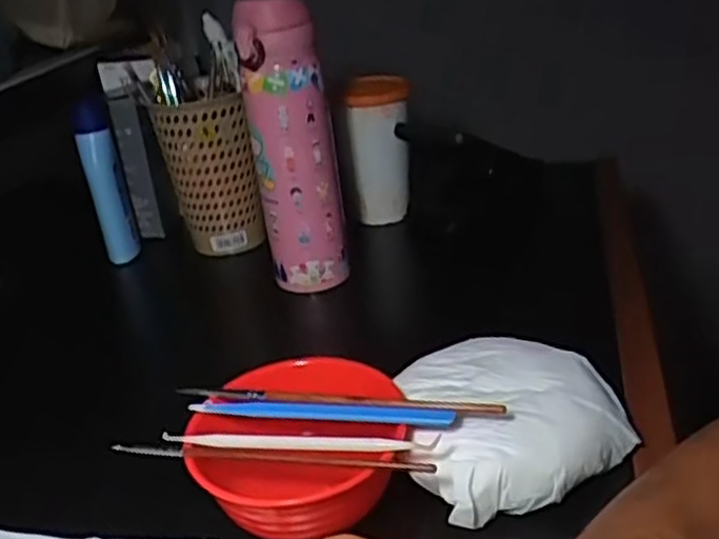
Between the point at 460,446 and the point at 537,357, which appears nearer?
the point at 460,446

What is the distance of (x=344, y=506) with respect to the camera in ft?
1.175

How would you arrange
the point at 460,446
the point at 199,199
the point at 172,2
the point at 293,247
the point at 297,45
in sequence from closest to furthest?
the point at 460,446
the point at 297,45
the point at 293,247
the point at 199,199
the point at 172,2

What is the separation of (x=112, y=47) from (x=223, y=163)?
0.695 ft

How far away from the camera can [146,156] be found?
2.329 ft

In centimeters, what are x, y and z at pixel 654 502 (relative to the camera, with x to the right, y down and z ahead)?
(10.8, 8.6, 28.0)

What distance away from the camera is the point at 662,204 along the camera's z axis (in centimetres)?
92.4

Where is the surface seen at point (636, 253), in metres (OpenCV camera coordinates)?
(0.354, -0.021, 0.971)

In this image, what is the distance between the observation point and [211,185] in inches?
26.05

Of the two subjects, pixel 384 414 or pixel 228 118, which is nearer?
pixel 384 414

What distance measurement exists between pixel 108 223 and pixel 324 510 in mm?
420

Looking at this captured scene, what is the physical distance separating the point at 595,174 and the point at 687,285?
331 millimetres

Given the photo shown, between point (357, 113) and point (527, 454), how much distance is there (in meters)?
0.373

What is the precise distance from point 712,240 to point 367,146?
577mm

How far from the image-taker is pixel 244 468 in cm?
36.9

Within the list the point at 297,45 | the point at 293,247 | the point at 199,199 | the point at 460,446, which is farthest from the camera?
the point at 199,199

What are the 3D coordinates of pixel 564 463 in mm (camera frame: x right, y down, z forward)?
(100, 94, 372)

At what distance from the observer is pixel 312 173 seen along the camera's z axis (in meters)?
0.569

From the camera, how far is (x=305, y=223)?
58.8cm

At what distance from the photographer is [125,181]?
71.0cm

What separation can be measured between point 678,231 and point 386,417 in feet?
2.388

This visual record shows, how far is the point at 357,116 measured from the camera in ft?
2.156
